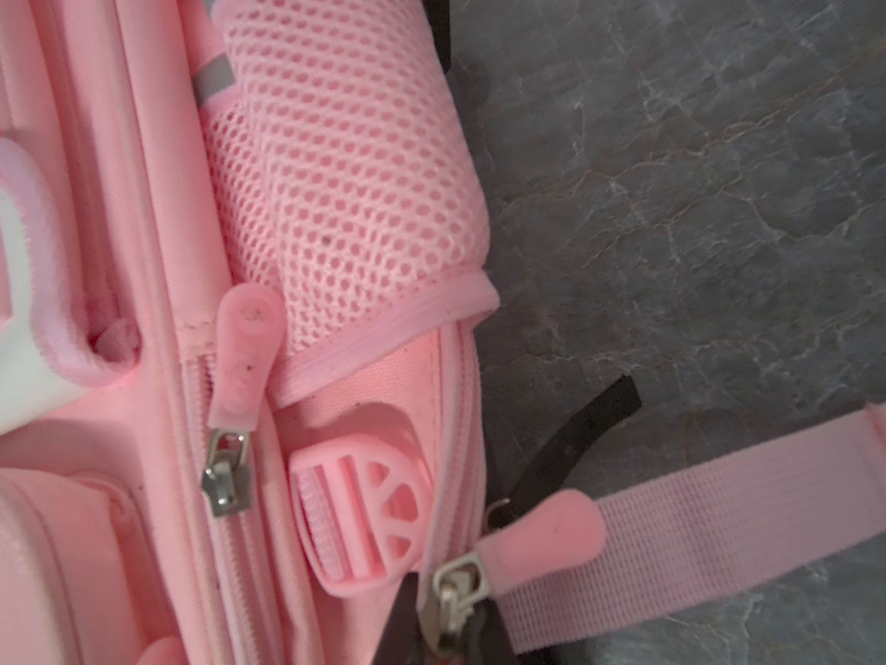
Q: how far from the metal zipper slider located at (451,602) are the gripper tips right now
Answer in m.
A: About 0.018 meters straight-line.
